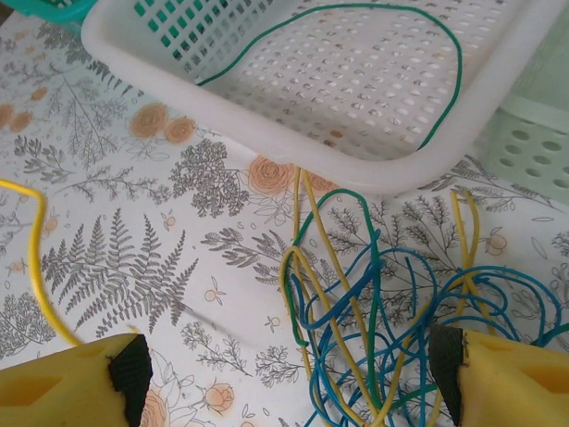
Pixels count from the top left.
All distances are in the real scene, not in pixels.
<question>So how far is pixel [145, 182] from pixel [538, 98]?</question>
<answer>~306 mm.</answer>
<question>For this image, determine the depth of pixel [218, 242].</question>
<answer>~271 mm.</answer>
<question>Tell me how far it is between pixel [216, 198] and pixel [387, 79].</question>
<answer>~163 mm.</answer>
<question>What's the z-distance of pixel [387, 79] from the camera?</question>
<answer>~280 mm.</answer>
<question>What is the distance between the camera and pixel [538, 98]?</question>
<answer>~241 mm.</answer>
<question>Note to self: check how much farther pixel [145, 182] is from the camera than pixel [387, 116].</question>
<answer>~47 mm.</answer>
